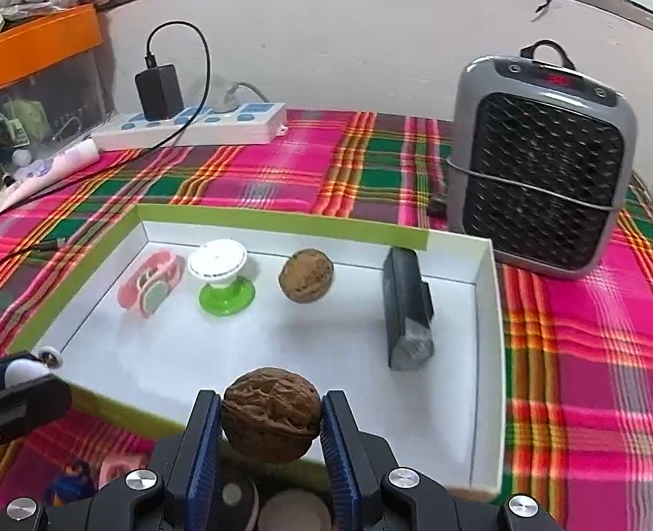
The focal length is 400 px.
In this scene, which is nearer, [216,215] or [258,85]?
[216,215]

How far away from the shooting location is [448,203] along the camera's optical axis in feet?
0.86

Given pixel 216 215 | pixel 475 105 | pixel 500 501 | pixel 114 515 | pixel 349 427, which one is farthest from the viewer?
pixel 216 215

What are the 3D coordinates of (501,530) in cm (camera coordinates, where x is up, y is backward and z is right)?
(-5.1, -6.2, 3.7)

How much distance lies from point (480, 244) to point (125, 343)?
0.22m

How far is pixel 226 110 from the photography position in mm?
442

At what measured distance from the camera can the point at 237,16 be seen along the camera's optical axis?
0.50 m

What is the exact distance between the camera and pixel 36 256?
0.941ft

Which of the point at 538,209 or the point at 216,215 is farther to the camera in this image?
the point at 216,215

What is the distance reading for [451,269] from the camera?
23.9cm

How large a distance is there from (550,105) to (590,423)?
166 mm

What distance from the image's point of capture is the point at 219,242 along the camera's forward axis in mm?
228

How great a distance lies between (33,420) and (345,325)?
16.2cm

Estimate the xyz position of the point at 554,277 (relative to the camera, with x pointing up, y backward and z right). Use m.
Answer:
(-0.005, -0.249, 0.160)

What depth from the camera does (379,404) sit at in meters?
0.18

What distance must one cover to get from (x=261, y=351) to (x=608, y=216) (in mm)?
221

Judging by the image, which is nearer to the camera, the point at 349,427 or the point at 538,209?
the point at 349,427

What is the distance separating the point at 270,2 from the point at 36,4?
327 millimetres

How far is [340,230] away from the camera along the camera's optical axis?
241 mm

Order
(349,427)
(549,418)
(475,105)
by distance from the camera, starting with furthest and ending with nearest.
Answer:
(475,105) > (549,418) > (349,427)

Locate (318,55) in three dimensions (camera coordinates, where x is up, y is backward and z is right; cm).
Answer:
(29.7, -51.7, -0.1)

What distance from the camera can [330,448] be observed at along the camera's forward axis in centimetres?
9.5

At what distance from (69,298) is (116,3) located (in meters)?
0.57
